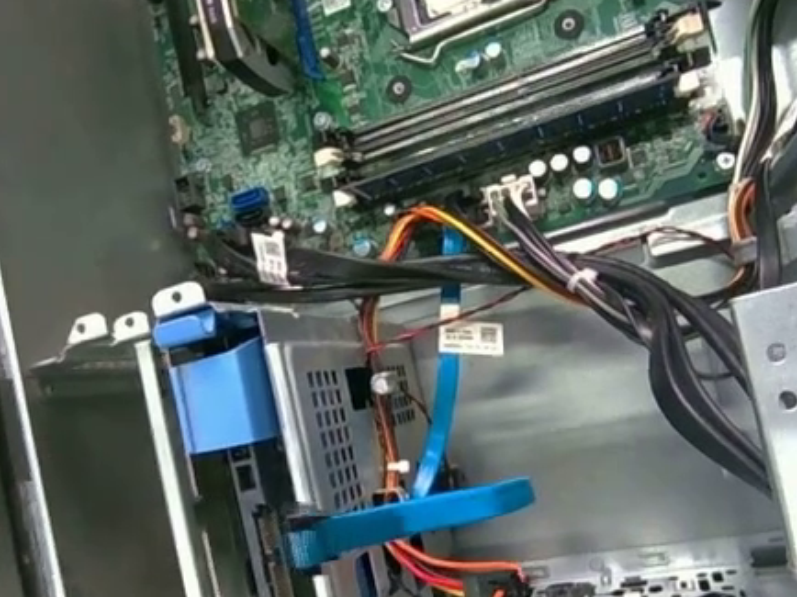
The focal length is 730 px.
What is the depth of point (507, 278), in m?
0.266
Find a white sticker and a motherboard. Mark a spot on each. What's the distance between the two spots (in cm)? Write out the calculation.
White sticker: pixel (482, 340), depth ≈ 28.0 cm
Motherboard: pixel (364, 74), depth ≈ 33.3 cm
Gap across the image ≈ 13.3 cm
Depth gap = 33.3 - 28.0 = 5.3 cm
Total distance = sqrt(gap across the image^2 + depth gap^2) = sqrt(13.3^2 + 5.3^2) = 14.3 cm
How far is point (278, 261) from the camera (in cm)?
27.6
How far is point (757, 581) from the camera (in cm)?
27.0
